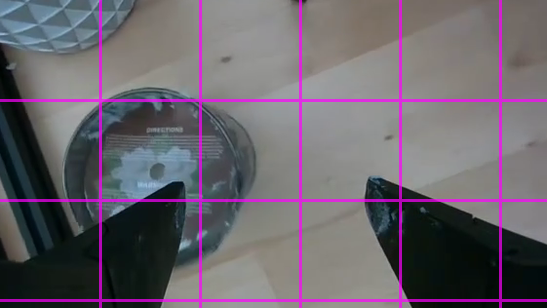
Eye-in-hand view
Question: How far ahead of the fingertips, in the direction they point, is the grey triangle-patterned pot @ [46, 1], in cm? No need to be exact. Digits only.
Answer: 7

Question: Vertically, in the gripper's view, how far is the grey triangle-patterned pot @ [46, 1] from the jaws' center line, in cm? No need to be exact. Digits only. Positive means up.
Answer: +7

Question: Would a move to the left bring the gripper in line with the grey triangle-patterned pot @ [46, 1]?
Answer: yes

